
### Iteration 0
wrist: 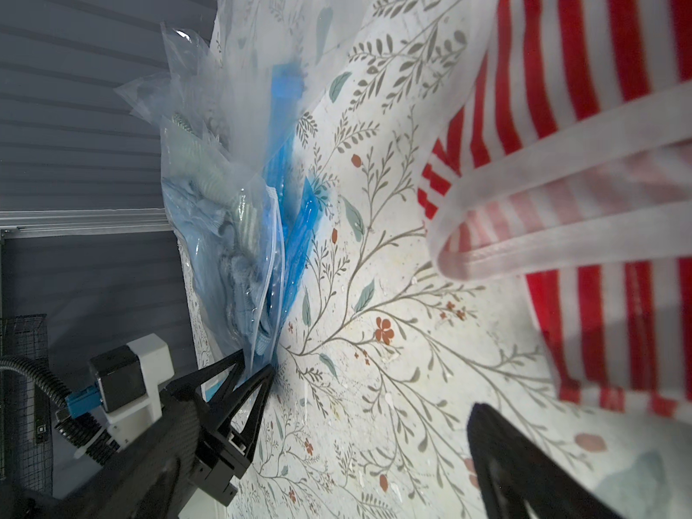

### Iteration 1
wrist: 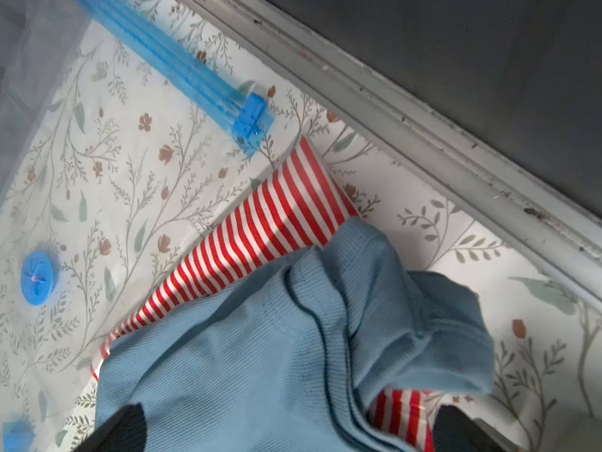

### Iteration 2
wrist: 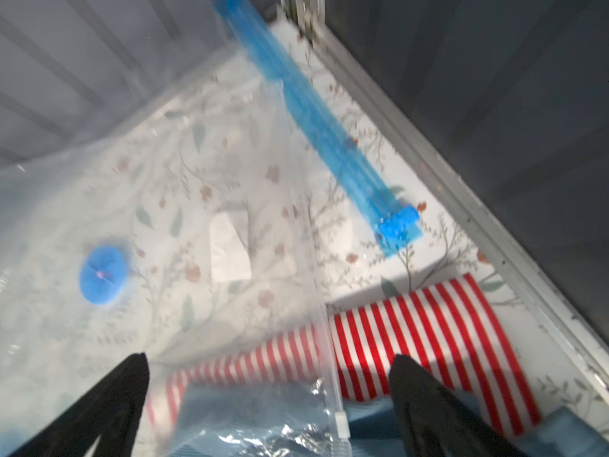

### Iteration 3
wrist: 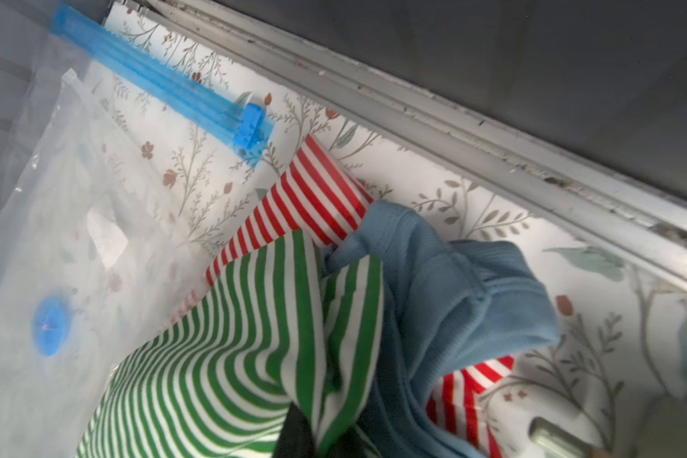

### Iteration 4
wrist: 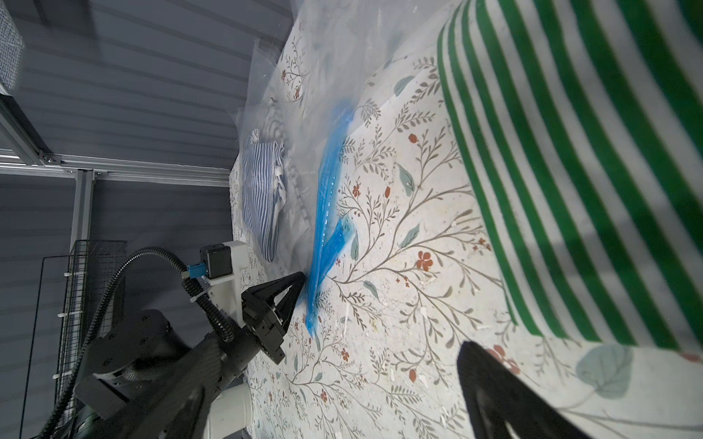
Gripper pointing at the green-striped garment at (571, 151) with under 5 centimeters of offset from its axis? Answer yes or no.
No
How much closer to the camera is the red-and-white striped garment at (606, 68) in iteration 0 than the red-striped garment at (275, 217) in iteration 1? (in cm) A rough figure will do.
14 centimeters
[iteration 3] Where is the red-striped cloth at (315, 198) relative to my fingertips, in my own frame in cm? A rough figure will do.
Left by 1 centimeter; up by 2 centimeters; forward by 11 centimeters
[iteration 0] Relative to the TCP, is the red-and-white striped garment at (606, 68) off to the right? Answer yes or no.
Yes
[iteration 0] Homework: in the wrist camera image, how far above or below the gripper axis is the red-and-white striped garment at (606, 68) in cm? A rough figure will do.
Up by 9 centimeters
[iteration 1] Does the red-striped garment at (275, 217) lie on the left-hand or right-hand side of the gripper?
Left
